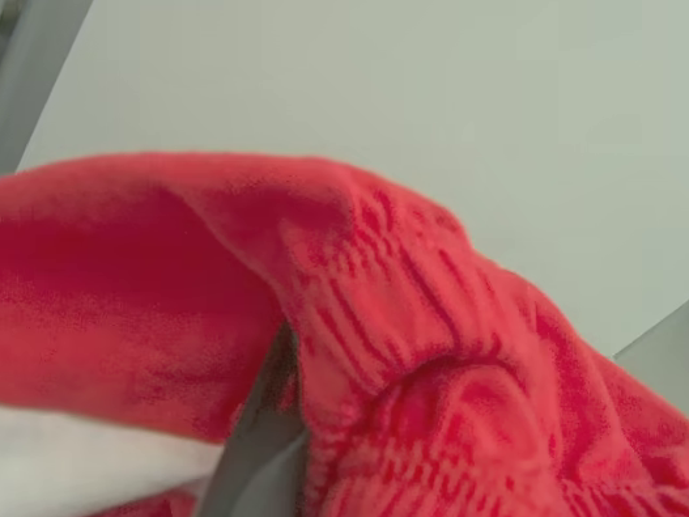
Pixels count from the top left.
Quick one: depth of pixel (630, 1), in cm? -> Close to 54.2 centimeters.
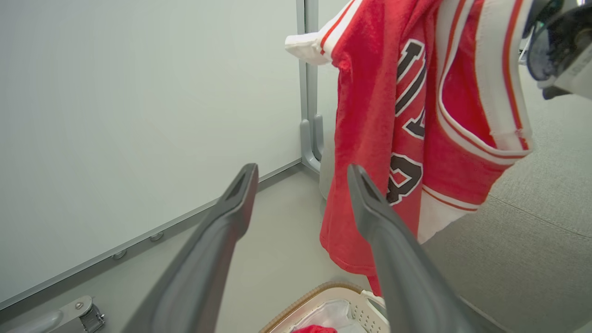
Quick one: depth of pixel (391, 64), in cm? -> Close to 15.3 centimeters.
